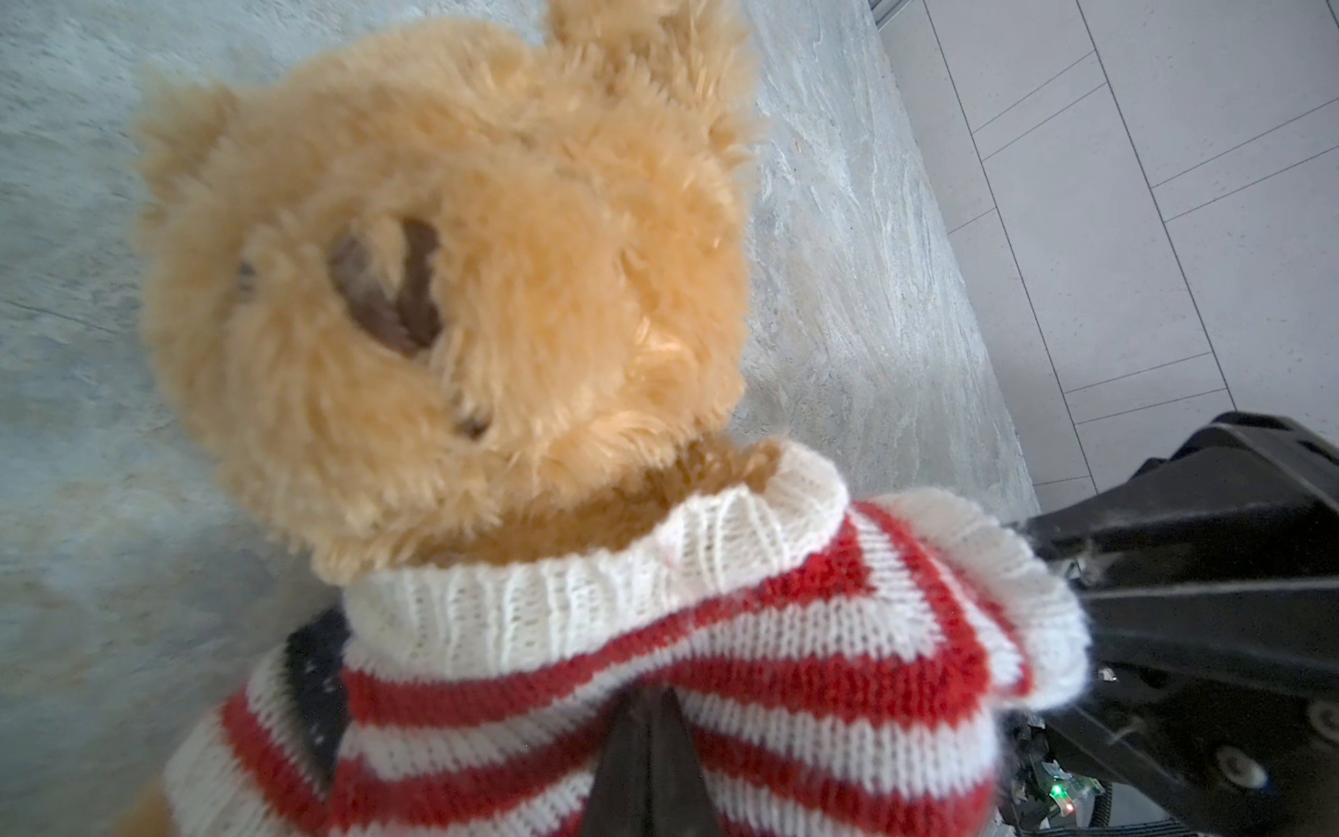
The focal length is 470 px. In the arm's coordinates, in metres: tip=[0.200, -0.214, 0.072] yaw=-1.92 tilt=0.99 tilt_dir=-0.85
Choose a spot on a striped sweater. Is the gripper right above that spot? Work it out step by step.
Striped sweater: at (844, 632)
Where the gripper would land: (641, 716)
Gap right in the picture ≈ 0.008 m
Gap up in the picture ≈ 0.014 m
Picture right, in the arm's axes = (cos(yaw), sin(yaw)) = (cos(-1.92), sin(-1.92)) = (-0.342, -0.940)
Picture up, in the arm's axes = (-sin(yaw), cos(yaw)) = (0.940, -0.342)
Move = gap right * picture right + gap up * picture up = 0.008 * (-0.342, -0.940) + 0.014 * (0.940, -0.342) = (0.010, -0.012) m
New position = tip + move = (0.200, -0.214) + (0.010, -0.012) = (0.210, -0.226) m
Distance to move = sqrt(0.010^2 + (-0.012)^2) = 0.016 m
Lined up (within 0.02 m)? 0.016 < 0.02, so yes
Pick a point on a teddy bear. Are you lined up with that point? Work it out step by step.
Teddy bear: at (443, 228)
Where the gripper would land: (641, 716)
Gap right in the picture ≈ -0.055 m
Gap up in the picture ≈ 0.062 m
Picture right, in the arm's axes = (cos(yaw), sin(yaw)) = (cos(-1.92), sin(-1.92)) = (-0.342, -0.940)
Picture up, in the arm's axes = (-sin(yaw), cos(yaw)) = (0.940, -0.342)
Move = gap right * picture right + gap up * picture up = -0.055 * (-0.342, -0.940) + 0.062 * (0.940, -0.342) = (0.077, 0.030) m
New position = tip + move = (0.200, -0.214) + (0.077, 0.030) = (0.277, -0.184) m
Distance to move = sqrt(0.077^2 + 0.030^2) = 0.083 m
Lined up (within 0.02 m)? 0.083 >= 0.02, so no
